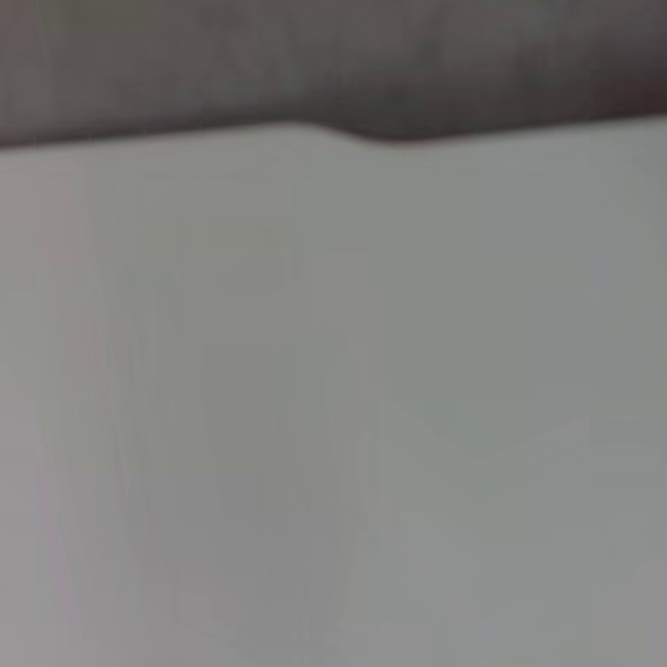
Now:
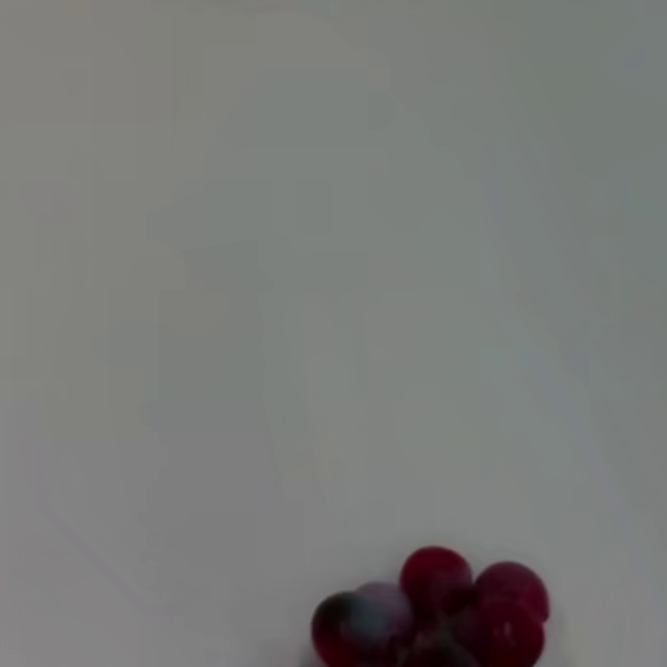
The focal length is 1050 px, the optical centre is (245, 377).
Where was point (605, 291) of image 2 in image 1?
out of view
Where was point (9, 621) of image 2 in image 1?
out of view
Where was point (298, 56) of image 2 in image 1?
[458, 205]
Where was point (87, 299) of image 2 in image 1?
[289, 440]
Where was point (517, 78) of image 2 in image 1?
[656, 227]
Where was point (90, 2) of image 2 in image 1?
[277, 153]
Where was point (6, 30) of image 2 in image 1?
[207, 181]
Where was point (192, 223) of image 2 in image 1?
[373, 369]
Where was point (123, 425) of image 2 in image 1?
[324, 555]
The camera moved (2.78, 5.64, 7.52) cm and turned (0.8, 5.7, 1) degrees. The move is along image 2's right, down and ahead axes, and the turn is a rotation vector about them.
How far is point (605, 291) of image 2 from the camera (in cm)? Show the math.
Same point in image 1: out of view, so can't triangulate
Estimated depth ≈ 35.7 cm
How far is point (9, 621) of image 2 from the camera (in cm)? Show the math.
Same point in image 1: out of view, so can't triangulate
Estimated depth ≈ 27.3 cm
